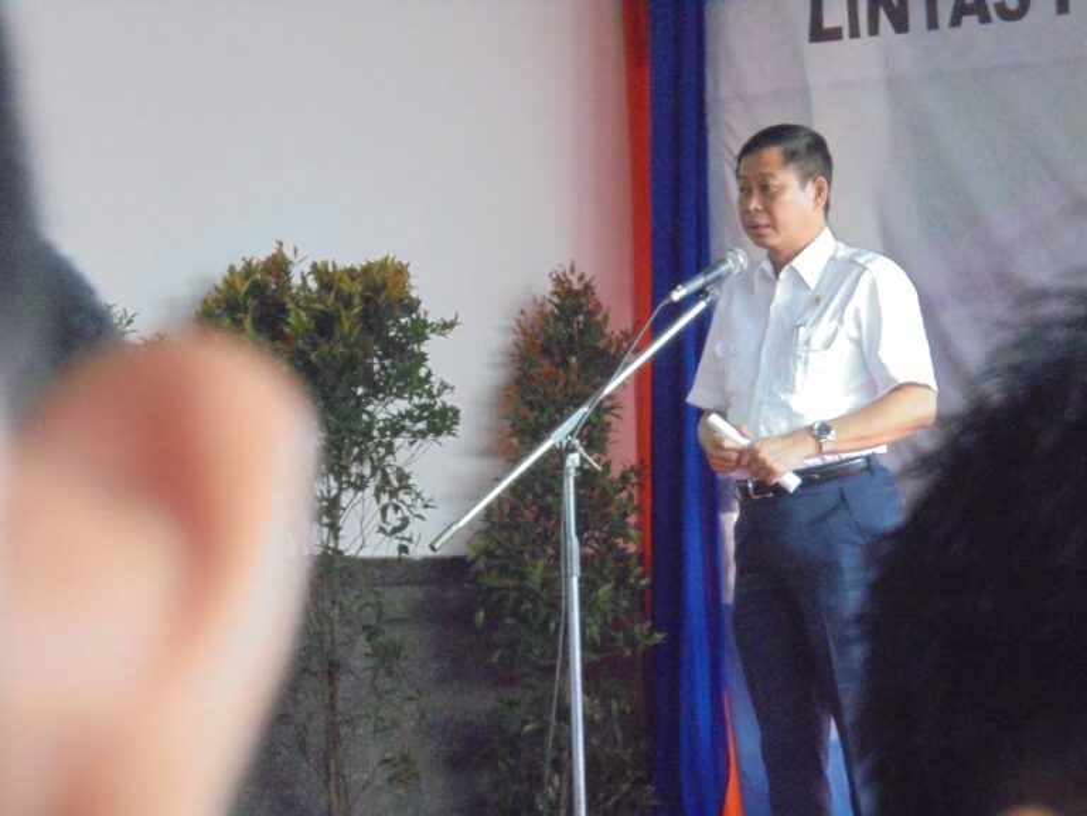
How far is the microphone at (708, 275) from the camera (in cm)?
960.0
